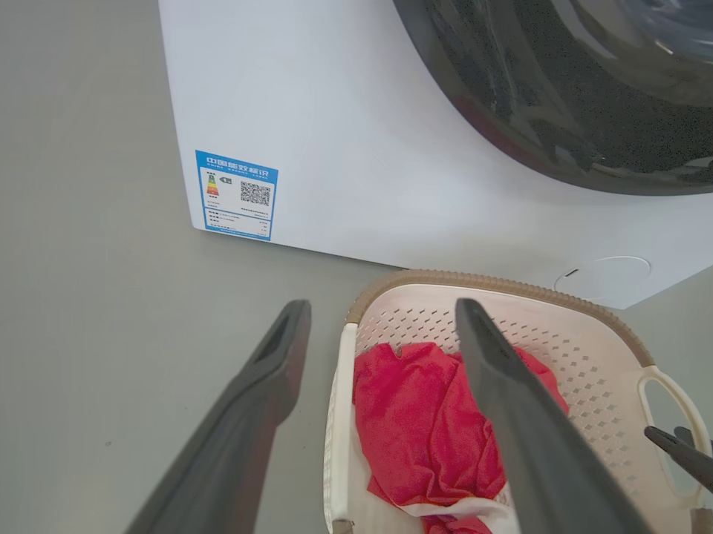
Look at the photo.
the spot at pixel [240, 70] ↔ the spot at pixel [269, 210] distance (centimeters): 14.5
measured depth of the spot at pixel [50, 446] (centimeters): 30.5
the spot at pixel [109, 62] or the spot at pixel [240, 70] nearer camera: spot at pixel [240, 70]
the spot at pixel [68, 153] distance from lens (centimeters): 43.2
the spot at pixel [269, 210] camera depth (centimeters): 40.0
